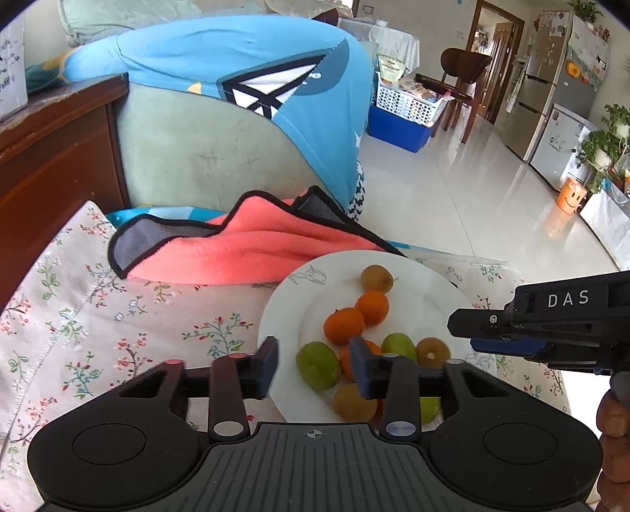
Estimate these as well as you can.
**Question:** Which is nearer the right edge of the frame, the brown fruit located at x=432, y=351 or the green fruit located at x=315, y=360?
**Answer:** the brown fruit

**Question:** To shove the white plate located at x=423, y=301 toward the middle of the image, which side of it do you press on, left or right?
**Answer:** right

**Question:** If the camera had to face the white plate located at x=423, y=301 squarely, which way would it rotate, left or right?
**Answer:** right

